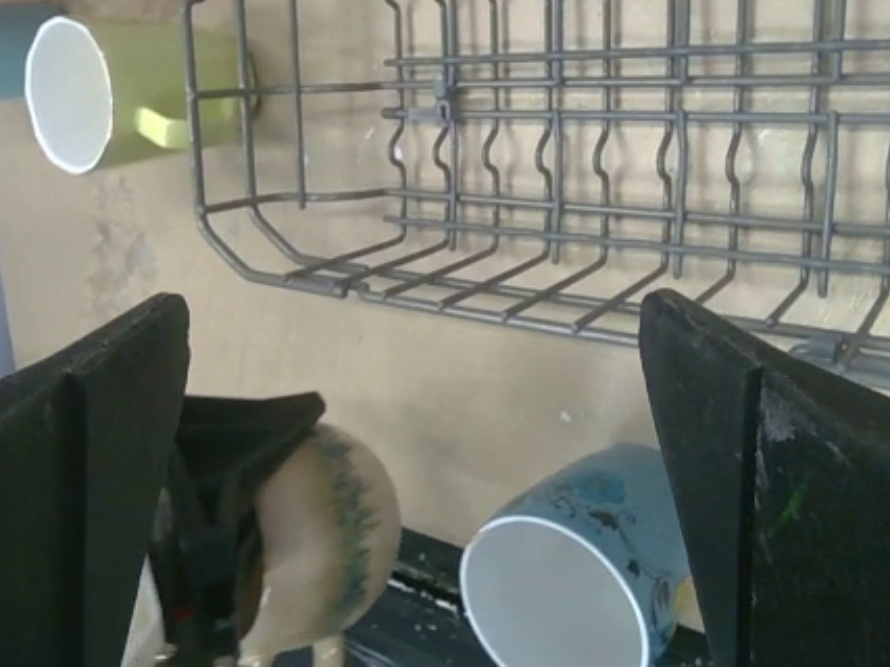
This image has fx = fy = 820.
### To make more packing room between the gripper and the yellow-green mug located at (138, 63), which direction should the yellow-green mug located at (138, 63) be pushed, as seen from the camera, left or right?
Options: right | left
left

### To get closer to the yellow-green mug located at (138, 63), which way should the gripper slide sideways in the camera's view, left or right?
Options: left | right
left

### Is the blue mug located at (574, 574) inside a full-height crop that spans from the image's left edge to the gripper?
Options: no | yes
no

